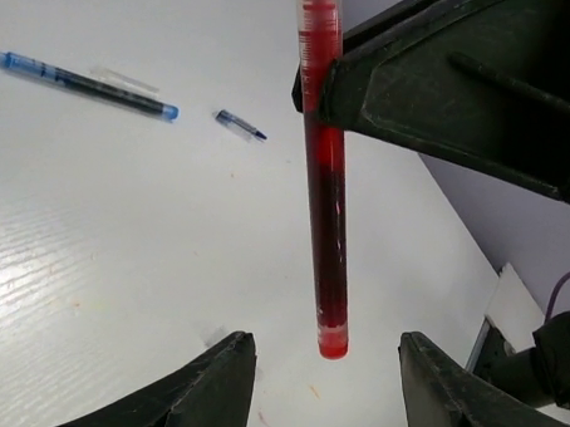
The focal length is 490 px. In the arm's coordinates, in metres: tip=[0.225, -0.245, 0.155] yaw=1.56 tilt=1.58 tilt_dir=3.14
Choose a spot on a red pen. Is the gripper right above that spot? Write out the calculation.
Red pen: pixel (320, 27)
Spot straight below the gripper: (325, 339)
Offset right in the picture: about -0.054 m
Offset up in the picture: about 0.028 m
Picture right, in the arm's axes = (cos(yaw), sin(yaw)) = (cos(1.56), sin(1.56)) = (0.011, 1.000)
Picture up, in the arm's axes = (-sin(yaw), cos(yaw)) = (-1.000, 0.011)
Move = offset right * picture right + offset up * picture up = -0.054 * (0.011, 1.000) + 0.028 * (-1.000, 0.011) = (-0.029, -0.054) m
Goal = tip + move = (0.225, -0.245) + (-0.029, -0.054) = (0.196, -0.299) m
Distance to move = sqrt((-0.029)^2 + (-0.054)^2) = 0.061 m
Lined up (within 0.02 m)? 0.061 >= 0.02, so no
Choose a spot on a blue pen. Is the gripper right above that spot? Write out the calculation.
Blue pen: pixel (13, 62)
Spot straight below the gripper: (325, 339)
Offset right in the picture: about -0.128 m
Offset up in the picture: about 0.199 m
Picture right, in the arm's axes = (cos(yaw), sin(yaw)) = (cos(1.56), sin(1.56)) = (0.011, 1.000)
Picture up, in the arm's axes = (-sin(yaw), cos(yaw)) = (-1.000, 0.011)
Move = offset right * picture right + offset up * picture up = -0.128 * (0.011, 1.000) + 0.199 * (-1.000, 0.011) = (-0.200, -0.126) m
Goal = tip + move = (0.225, -0.245) + (-0.200, -0.126) = (0.025, -0.371) m
Distance to move = sqrt((-0.200)^2 + (-0.126)^2) = 0.236 m
Lined up (within 0.02 m)? 0.236 >= 0.02, so no
